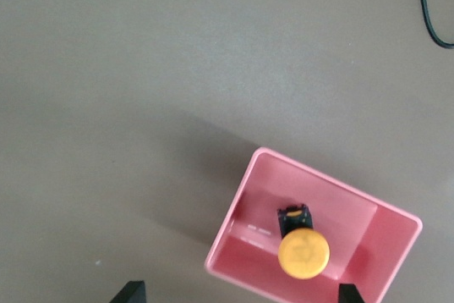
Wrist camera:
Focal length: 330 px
If the yellow button at 303,253 were knocked straight sideways toward the farther of the photo's left and right edges, which edge would it head for, left or right?
1: right
2: left
Answer: 2
If the yellow button at 303,253 must end up exactly halfway across the photo, which way does it travel, left or right?
1: right
2: left
Answer: 2
